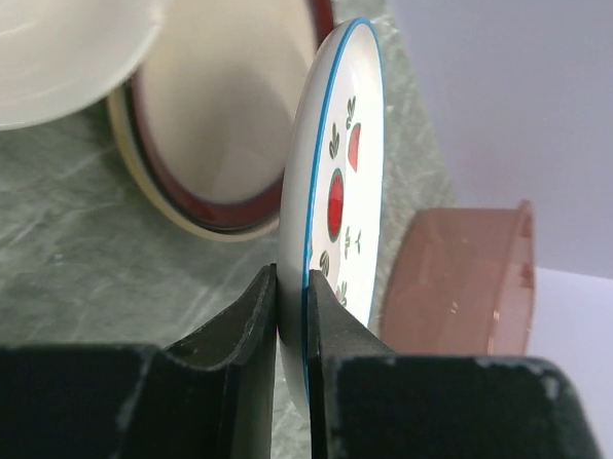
1. Depth to the surface at 446,21, please. A rough figure will do.
Approx. 50 centimetres
2. Q: distance between the surface at 167,247 and the surface at 396,423? A rough figure will do.
Approx. 27 centimetres
3. Estimate the true distance between the surface at 28,164 and the surface at 446,21. A rough figure will do.
Approx. 49 centimetres
